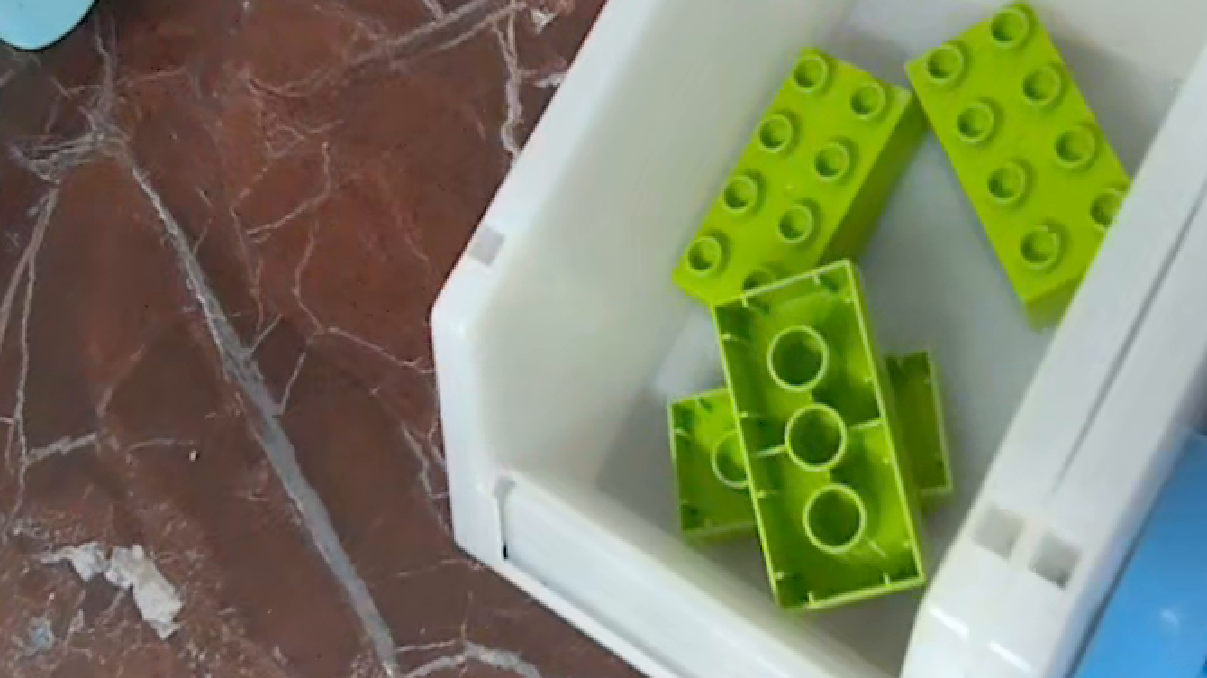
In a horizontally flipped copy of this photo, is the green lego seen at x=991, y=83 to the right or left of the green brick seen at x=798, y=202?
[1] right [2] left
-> 2
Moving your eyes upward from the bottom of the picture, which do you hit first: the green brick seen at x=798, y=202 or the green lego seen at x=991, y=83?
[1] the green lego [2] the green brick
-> 2
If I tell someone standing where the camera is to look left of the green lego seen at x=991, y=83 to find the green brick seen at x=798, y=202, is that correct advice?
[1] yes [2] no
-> 1
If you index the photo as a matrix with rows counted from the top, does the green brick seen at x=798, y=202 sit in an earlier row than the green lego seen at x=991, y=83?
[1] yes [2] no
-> 2
